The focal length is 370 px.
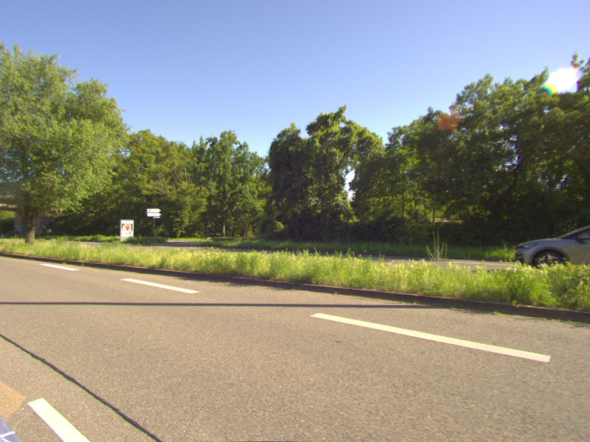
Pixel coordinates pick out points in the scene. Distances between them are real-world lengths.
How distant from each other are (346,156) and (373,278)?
74.5 feet

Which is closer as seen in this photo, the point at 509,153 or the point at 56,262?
the point at 56,262

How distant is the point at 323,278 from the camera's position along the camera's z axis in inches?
314

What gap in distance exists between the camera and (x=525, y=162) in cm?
2254

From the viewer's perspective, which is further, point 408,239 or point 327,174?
point 327,174

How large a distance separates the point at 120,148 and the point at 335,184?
17117mm

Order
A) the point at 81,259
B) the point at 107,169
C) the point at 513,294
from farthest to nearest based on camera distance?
1. the point at 107,169
2. the point at 81,259
3. the point at 513,294

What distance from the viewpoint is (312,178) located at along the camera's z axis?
3514 cm

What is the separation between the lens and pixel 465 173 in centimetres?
2161

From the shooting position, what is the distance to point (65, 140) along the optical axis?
15571mm

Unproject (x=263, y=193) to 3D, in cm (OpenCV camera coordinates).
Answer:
(-511, -428, 5907)

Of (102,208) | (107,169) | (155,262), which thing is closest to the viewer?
(155,262)

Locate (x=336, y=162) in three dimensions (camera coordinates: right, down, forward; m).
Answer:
(3.24, -4.49, 29.30)

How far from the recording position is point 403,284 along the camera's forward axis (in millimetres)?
7537

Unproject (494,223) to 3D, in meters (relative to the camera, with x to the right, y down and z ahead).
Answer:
(12.98, 0.17, 25.03)

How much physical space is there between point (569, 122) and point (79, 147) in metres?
24.4

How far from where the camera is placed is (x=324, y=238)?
3250cm

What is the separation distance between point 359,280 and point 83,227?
62746 mm

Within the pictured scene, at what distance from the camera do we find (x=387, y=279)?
25.6 feet

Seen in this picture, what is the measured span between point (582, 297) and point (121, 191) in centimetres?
5352

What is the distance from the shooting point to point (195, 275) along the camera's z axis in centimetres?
974

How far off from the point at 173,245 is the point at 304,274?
3246 centimetres

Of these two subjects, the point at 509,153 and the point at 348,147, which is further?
the point at 348,147
